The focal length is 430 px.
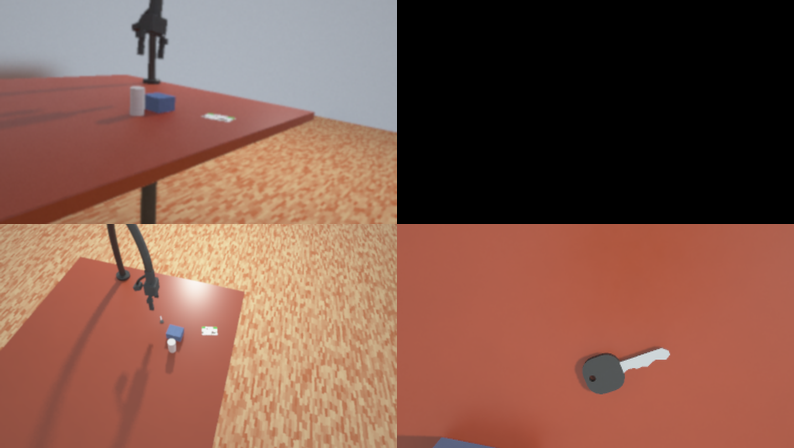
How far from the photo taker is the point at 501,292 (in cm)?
24.3

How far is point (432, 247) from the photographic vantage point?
0.784 ft

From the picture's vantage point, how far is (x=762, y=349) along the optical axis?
0.241 metres

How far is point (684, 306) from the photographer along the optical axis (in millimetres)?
238

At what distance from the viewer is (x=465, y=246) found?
0.237 meters

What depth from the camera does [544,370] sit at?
255 mm

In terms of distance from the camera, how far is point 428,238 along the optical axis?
0.238 metres

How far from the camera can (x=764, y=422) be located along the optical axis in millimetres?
253

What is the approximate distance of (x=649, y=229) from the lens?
0.748 feet
